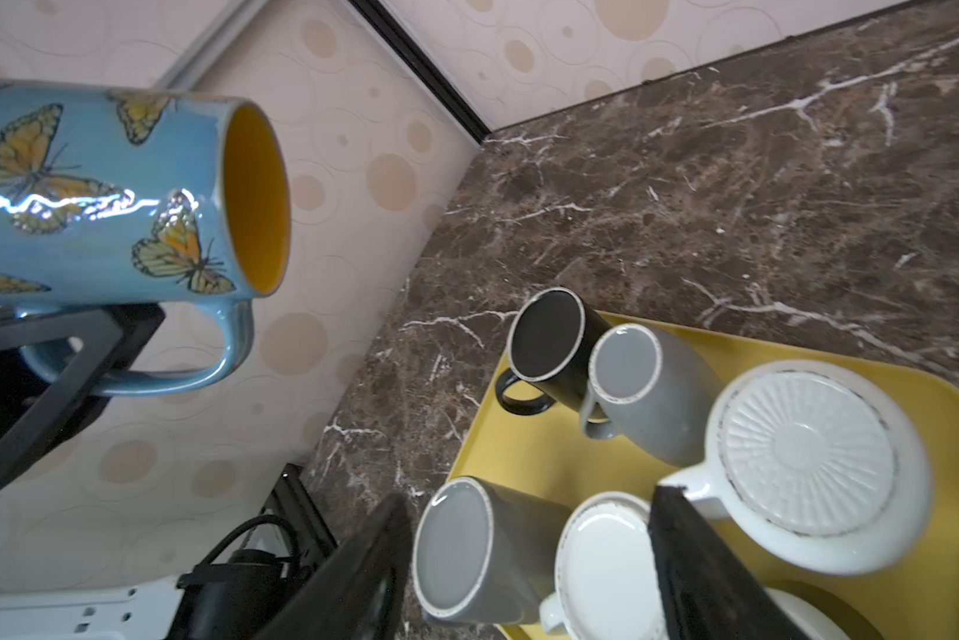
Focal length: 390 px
Q1. How far across, left or right, is the yellow tray @ (549, 454) from the jaws (centimeters)?
A1. 2.0 to the right

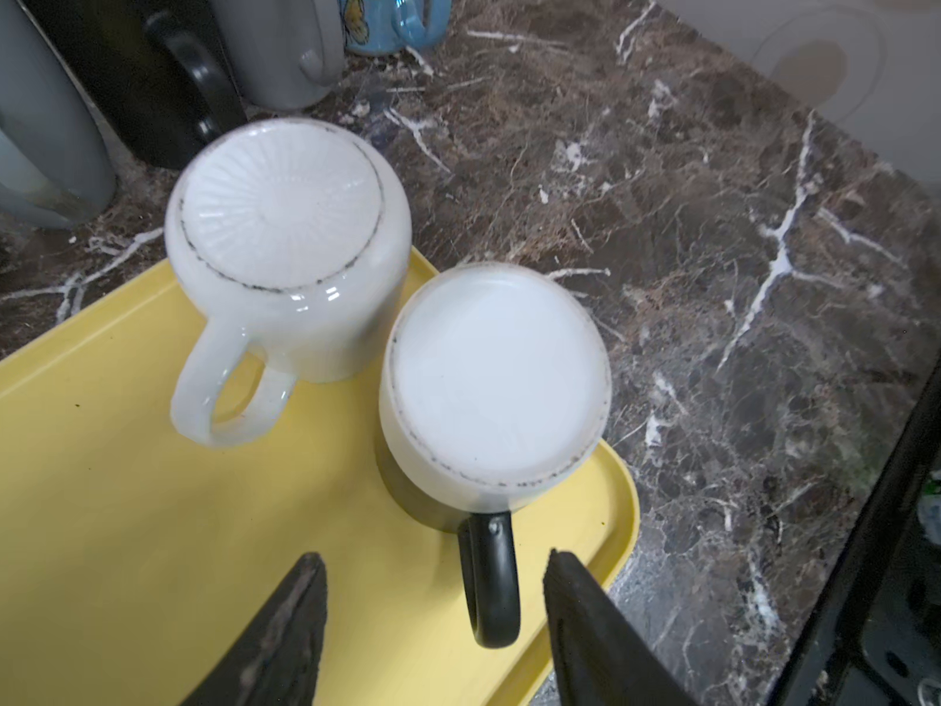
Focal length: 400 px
Q2. How far across, left or right, is the black handle from the jaws (centimeters)?
A2. 1.9 to the right

